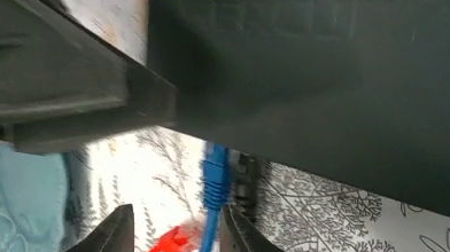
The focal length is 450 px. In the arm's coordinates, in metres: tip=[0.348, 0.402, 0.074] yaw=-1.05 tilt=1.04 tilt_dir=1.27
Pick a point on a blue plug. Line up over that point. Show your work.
Blue plug: pixel (215, 175)
Where the gripper would land: (287, 186)
Offset right in the image ≈ -0.026 m
Offset up in the image ≈ 0.002 m
Image right, in the arm's axes = (cos(yaw), sin(yaw)) = (cos(-1.05), sin(-1.05)) = (0.498, -0.867)
Image up, in the arm's axes = (-sin(yaw), cos(yaw)) = (0.867, 0.498)
Move = offset right × image right + offset up × image up = -0.026 × (0.498, -0.867) + 0.002 × (0.867, 0.498) = (-0.011, 0.024) m
Goal = tip + move = (0.348, 0.402) + (-0.011, 0.024) = (0.337, 0.426) m
Distance to move = √((-0.011)² + 0.024²) = 0.026 m
Lined up to begin with (within 0.02 m)? 0.026 ≥ 0.02, so no
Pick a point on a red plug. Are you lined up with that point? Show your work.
Red plug: pixel (178, 239)
Where the gripper would land: (287, 186)
Offset right in the image ≈ -0.067 m
Offset up in the image ≈ -0.043 m
Image right, in the arm's axes = (cos(yaw), sin(yaw)) = (cos(-1.05), sin(-1.05)) = (0.498, -0.867)
Image up, in the arm's axes = (-sin(yaw), cos(yaw)) = (0.867, 0.498)
Move = offset right × image right + offset up × image up = -0.067 × (0.498, -0.867) + (-0.043) × (0.867, 0.498) = (-0.071, 0.037) m
Goal = tip + move = (0.348, 0.402) + (-0.071, 0.037) = (0.277, 0.439) m
Distance to move = √((-0.071)² + 0.037²) = 0.080 m
Lined up (within 0.02 m)? 0.080 ≥ 0.02, so no
